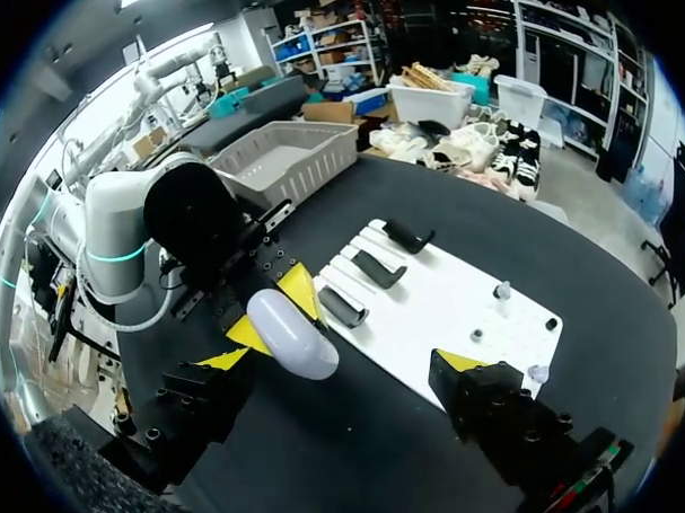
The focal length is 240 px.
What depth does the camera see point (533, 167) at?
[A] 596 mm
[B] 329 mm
[A]

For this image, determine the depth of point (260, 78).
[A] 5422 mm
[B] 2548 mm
[B]

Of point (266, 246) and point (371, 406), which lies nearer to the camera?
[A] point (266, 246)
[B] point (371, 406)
[A]

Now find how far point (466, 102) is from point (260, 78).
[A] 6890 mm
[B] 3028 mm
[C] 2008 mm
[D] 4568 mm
[B]

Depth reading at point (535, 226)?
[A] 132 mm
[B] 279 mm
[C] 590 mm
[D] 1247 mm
[B]

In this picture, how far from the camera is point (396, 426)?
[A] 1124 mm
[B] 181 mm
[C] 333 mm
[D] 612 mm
[B]

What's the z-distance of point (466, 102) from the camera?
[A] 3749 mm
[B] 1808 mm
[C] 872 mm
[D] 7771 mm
[C]

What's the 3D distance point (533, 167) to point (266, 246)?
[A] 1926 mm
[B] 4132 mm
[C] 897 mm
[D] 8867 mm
[C]

